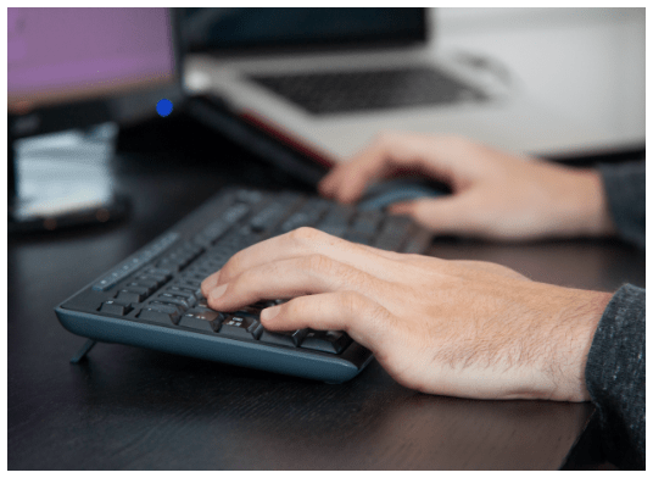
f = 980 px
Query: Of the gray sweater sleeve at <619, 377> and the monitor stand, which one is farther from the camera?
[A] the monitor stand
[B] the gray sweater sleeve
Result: [A] the monitor stand
